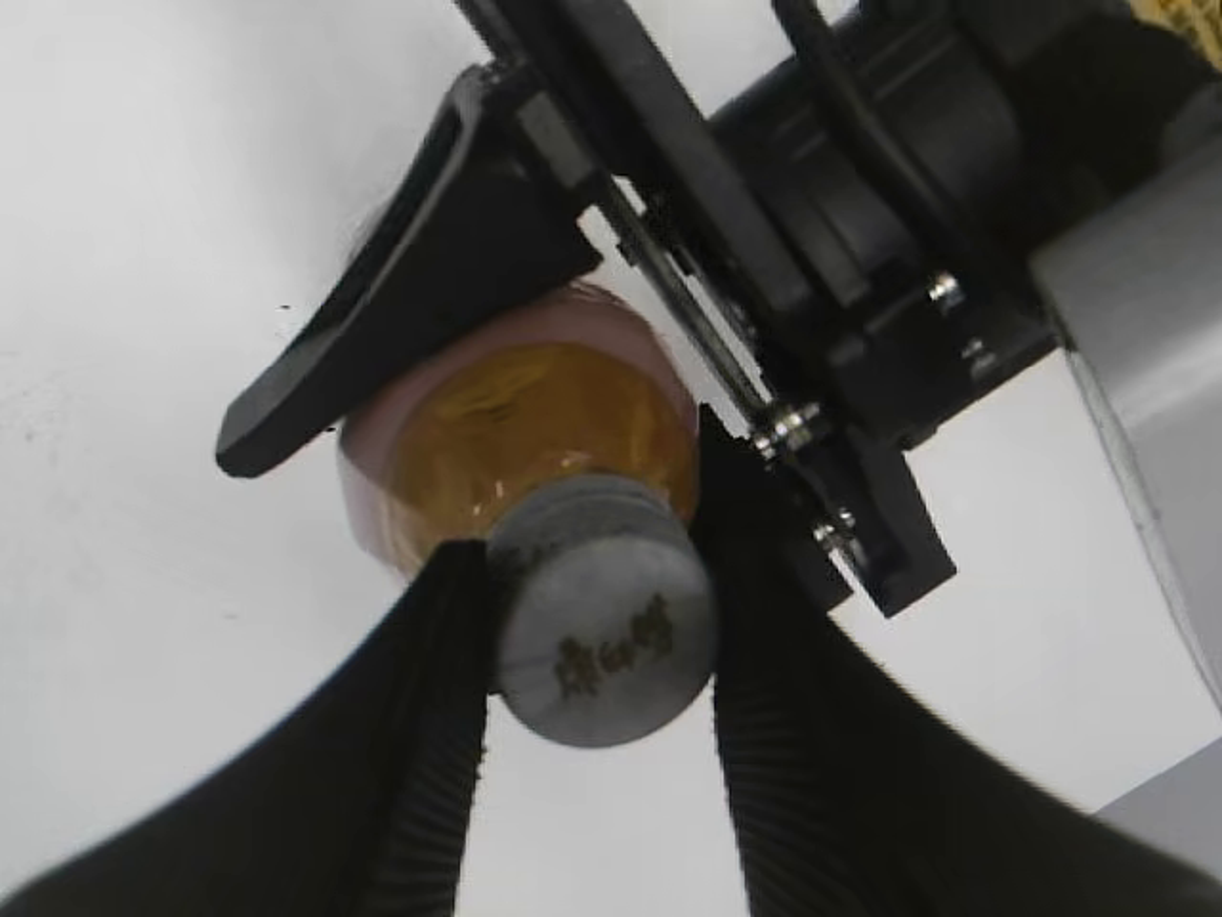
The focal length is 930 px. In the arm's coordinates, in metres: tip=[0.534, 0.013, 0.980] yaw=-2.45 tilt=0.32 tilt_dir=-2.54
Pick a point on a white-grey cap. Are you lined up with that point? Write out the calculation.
White-grey cap: at (608, 629)
Where the gripper would land: (606, 619)
Gap right in the image ≈ -0.004 m
Gap up in the image ≈ 0.008 m
Image right, in the arm's axes = (cos(yaw), sin(yaw)) = (cos(-2.45), sin(-2.45)) = (-0.770, -0.638)
Image up, in the arm's axes = (-sin(yaw), cos(yaw)) = (0.638, -0.770)
Move = gap right × image right + gap up × image up = -0.004 × (-0.770, -0.638) + 0.008 × (0.638, -0.770) = (0.008, -0.004) m
Target = tip + move = (0.534, 0.013) + (0.008, -0.004) = (0.542, 0.009) m
Distance to move = √(0.008² + (-0.004)²) = 0.009 m
Lined up (within 0.02 m)? 0.009 < 0.02, so yes
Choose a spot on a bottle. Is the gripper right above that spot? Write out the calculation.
Bottle: at (541, 440)
Where the gripper would land: (606, 619)
Gap right in the image ≈ -0.001 m
Gap up in the image ≈ 0.015 m
Image right, in the arm's axes = (cos(yaw), sin(yaw)) = (cos(-2.45), sin(-2.45)) = (-0.770, -0.638)
Image up, in the arm's axes = (-sin(yaw), cos(yaw)) = (0.638, -0.770)
Move = gap right × image right + gap up × image up = -0.001 × (-0.770, -0.638) + 0.015 × (0.638, -0.770) = (0.010, -0.011) m
Target = tip + move = (0.534, 0.013) + (0.010, -0.011) = (0.544, 0.002) m
Distance to move = √(0.010² + (-0.011)²) = 0.015 m
Lined up (within 0.02 m)? 0.015 < 0.02, so yes
